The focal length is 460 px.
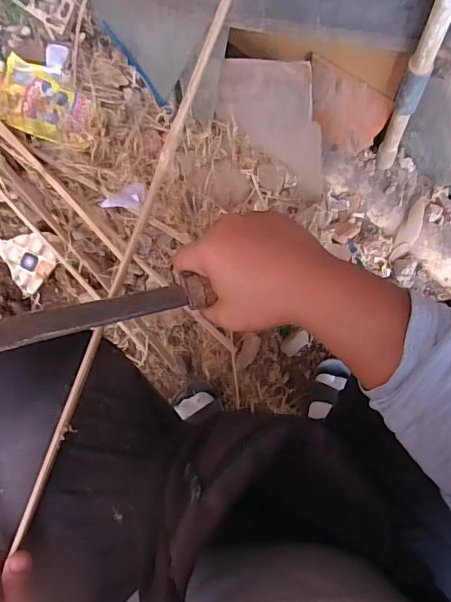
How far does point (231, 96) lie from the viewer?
34.29 inches

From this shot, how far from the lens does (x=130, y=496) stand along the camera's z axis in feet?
1.304

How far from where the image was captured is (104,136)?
0.899 meters

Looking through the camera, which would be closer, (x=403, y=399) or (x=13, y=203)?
(x=403, y=399)

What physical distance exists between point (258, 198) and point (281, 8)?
0.270 m

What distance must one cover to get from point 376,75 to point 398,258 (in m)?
0.279

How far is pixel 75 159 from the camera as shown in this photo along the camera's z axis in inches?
34.91

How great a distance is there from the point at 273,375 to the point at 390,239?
1.057ft

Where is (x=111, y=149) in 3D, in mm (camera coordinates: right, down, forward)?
(-189, -242, 901)

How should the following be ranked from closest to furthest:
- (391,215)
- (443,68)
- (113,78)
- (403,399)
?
1. (403,399)
2. (443,68)
3. (391,215)
4. (113,78)

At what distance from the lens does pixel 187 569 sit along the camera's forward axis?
255 mm

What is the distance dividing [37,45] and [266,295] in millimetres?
789

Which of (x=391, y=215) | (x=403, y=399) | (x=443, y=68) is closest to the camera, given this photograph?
(x=403, y=399)

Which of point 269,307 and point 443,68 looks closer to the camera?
point 269,307

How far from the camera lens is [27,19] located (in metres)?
0.956

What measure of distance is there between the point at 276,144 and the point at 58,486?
0.683 metres

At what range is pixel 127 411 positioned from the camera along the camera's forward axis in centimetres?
43.0

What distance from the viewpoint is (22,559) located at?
1.200 feet

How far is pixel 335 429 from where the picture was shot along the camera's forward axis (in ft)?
1.070

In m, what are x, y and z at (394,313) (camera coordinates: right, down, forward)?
(0.116, 0.012, 0.307)

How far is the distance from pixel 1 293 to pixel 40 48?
1.392 feet

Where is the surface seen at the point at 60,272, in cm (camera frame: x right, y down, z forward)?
(-28.0, -3.1, 86.6)

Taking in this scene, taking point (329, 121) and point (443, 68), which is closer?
point (443, 68)
